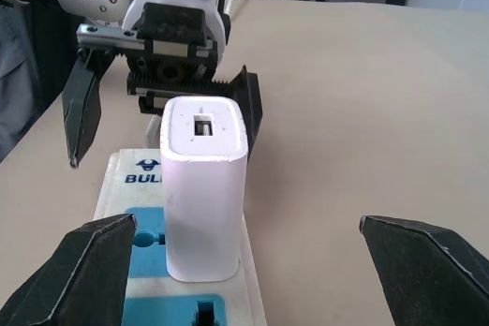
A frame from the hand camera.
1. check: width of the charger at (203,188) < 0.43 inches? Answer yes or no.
No.
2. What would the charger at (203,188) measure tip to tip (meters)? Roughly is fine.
About 0.06 meters.
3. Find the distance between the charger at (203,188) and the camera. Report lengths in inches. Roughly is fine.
About 4 inches.
